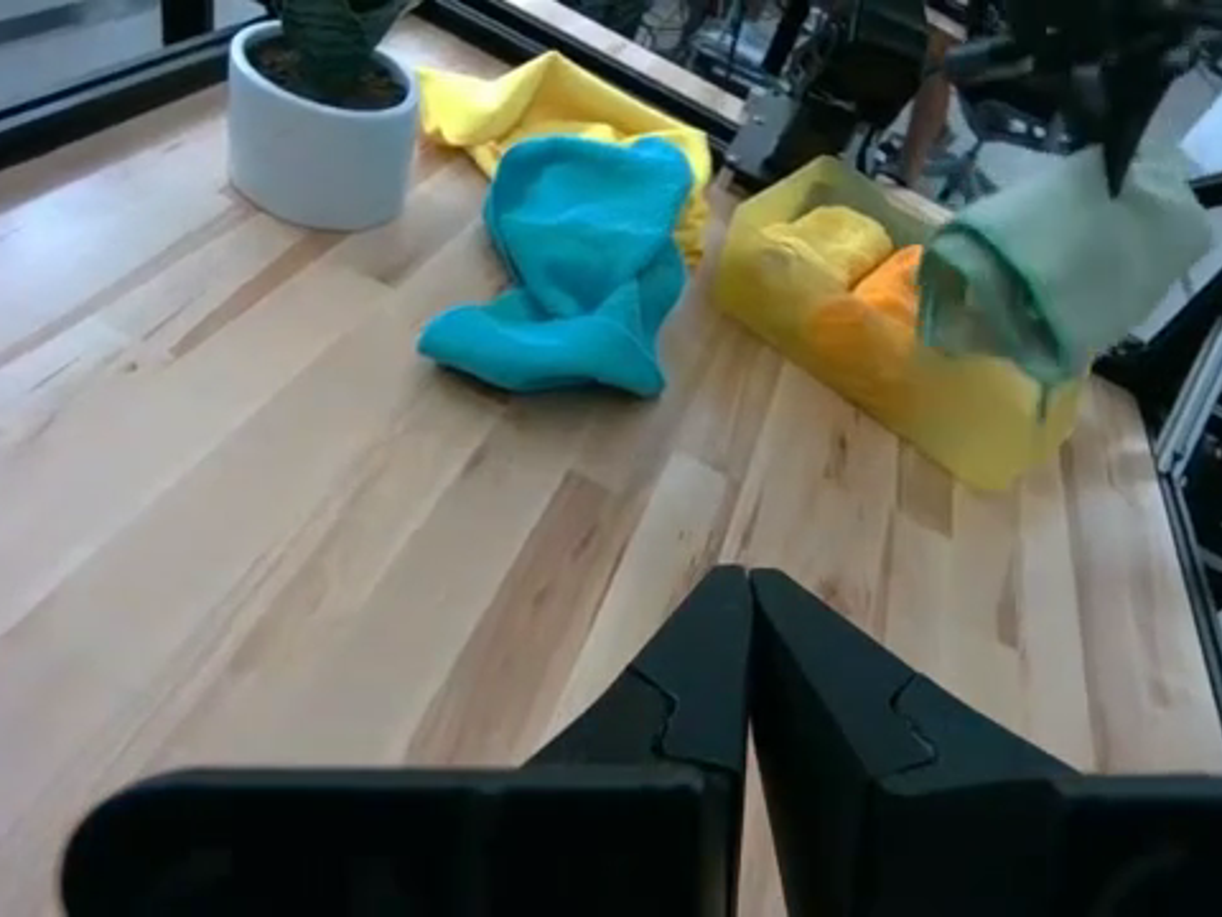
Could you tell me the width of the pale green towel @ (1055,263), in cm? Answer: It measures about 10.4 cm.
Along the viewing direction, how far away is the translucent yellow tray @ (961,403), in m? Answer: Estimated at 0.521 m.
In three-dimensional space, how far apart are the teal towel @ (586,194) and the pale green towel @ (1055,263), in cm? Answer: About 28.1 cm.
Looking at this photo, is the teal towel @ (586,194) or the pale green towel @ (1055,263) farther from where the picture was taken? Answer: My answer is the teal towel.
